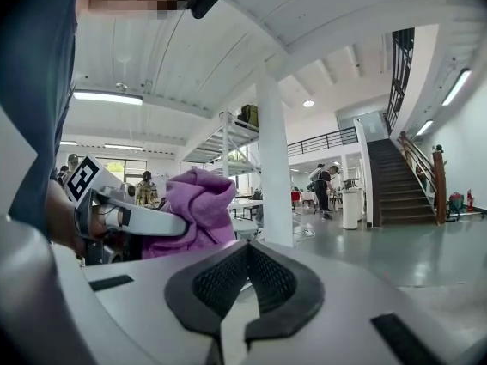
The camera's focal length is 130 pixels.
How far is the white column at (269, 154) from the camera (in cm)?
147.5
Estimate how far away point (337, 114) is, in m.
6.035
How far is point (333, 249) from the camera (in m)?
1.479
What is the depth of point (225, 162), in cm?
120.4
